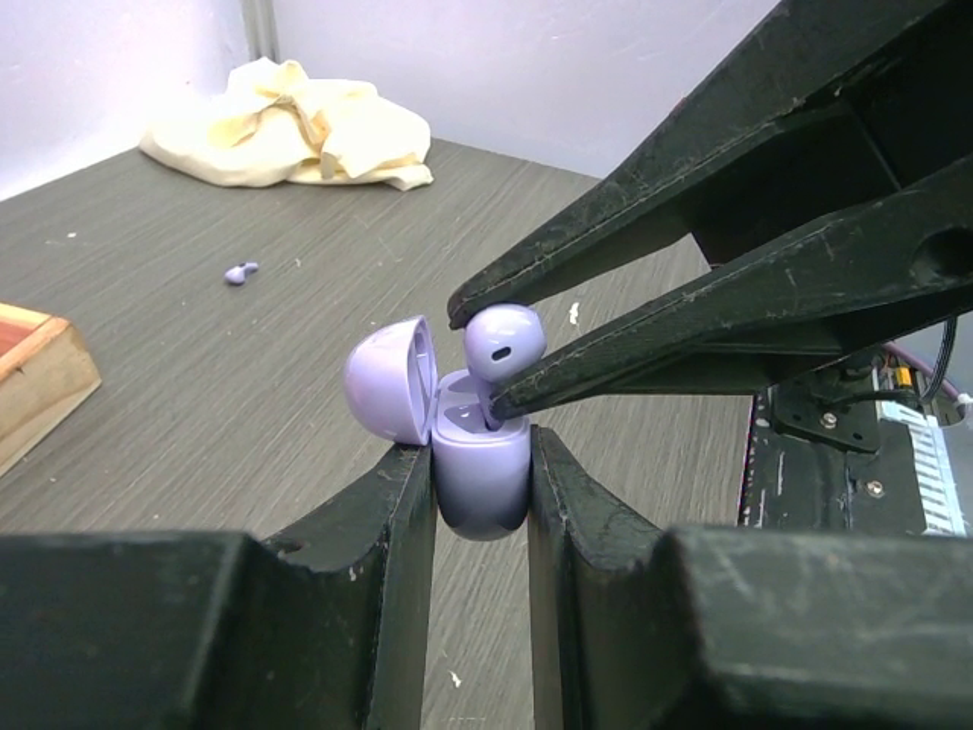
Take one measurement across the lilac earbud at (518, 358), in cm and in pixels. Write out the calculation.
Actual size ≈ 1.5 cm
Edge pixels: (471, 375), (545, 350)
Apparent size = √((545 - 471)² + (375 - 350)²) = 78 px
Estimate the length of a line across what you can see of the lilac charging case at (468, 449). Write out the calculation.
Actual size ≈ 4.8 cm
Edge pixels: (370, 336), (525, 514)
Apparent size = √((525 - 370)² + (514 - 336)²) = 236 px
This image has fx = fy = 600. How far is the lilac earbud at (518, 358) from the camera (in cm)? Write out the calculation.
Distance = focal length · actual size / apparent size = 600 · 1.5 / 78 = 11.5 cm
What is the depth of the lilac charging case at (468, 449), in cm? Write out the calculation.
Distance = focal length · actual size / apparent size = 600 · 4.8 / 236 = 12.2 cm
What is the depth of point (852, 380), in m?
0.445
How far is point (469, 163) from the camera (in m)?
0.714
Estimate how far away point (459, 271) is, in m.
0.537
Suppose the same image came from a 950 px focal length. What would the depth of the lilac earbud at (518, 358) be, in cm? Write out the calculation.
Distance = focal length · actual size / apparent size = 950 · 1.5 / 78 = 18.3 cm
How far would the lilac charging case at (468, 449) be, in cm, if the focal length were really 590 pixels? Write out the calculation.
Distance = focal length · actual size / apparent size = 590 · 4.8 / 236 = 12.0 cm
